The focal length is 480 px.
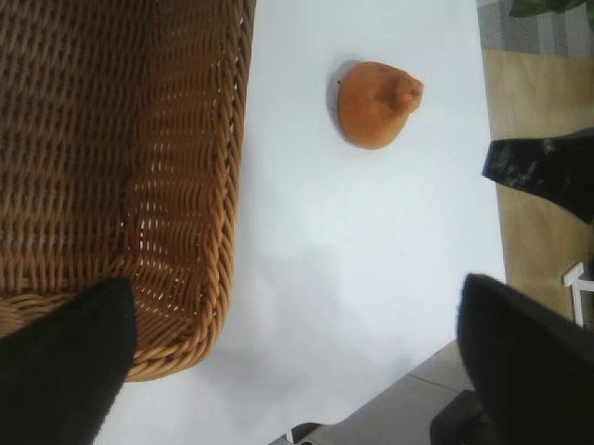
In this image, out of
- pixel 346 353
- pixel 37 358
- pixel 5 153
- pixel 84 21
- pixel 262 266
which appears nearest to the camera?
pixel 37 358

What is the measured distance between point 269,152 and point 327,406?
0.258 m

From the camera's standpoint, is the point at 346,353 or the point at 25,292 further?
the point at 346,353

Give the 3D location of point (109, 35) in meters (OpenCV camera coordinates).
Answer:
(-0.118, -0.108, 0.291)

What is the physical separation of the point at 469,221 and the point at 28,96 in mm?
576

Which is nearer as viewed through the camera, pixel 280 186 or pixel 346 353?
pixel 280 186

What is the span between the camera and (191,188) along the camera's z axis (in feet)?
0.888

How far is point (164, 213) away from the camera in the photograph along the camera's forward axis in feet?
0.942

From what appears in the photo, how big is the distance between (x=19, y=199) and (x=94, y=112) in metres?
0.068

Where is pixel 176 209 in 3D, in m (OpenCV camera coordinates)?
(-0.074, -0.001, 0.279)

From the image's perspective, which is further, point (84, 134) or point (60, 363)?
point (84, 134)

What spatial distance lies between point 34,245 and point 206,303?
104 millimetres

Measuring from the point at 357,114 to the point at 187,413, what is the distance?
0.296m

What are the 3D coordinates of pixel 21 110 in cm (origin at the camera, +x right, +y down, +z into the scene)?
(-15.4, -5.6, 26.3)

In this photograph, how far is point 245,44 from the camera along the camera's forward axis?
26.6cm

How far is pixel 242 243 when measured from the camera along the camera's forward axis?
382 millimetres

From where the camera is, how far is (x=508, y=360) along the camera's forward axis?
0.100m

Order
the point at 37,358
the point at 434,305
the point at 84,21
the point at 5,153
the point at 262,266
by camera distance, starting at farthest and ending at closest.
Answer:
1. the point at 434,305
2. the point at 262,266
3. the point at 84,21
4. the point at 5,153
5. the point at 37,358

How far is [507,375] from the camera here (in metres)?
0.100

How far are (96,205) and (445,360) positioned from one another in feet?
1.592

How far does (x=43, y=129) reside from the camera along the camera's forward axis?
10.66 inches

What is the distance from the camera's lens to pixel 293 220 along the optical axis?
1.391 ft

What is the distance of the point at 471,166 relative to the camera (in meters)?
0.675
